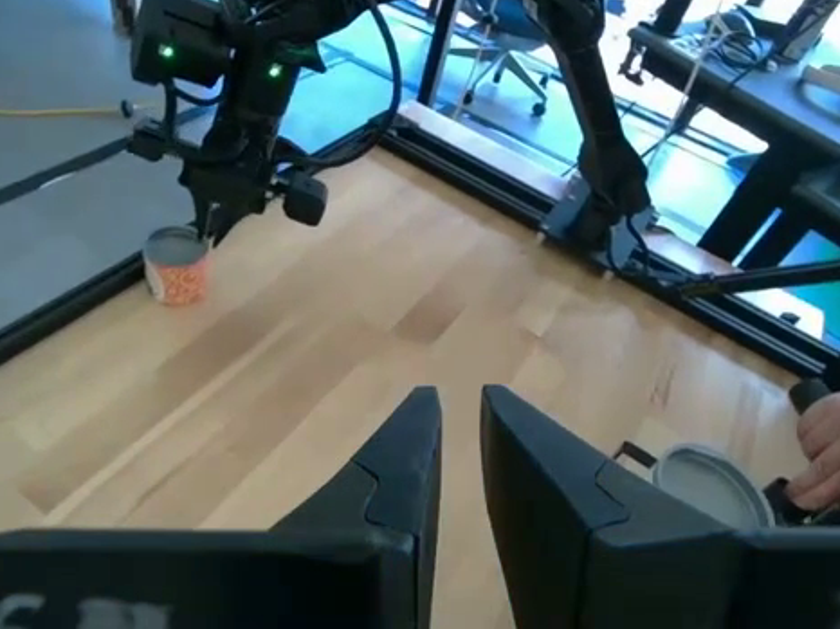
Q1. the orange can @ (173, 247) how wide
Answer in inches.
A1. 2.3 in

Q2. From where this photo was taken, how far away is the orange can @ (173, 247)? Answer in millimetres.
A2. 596 mm

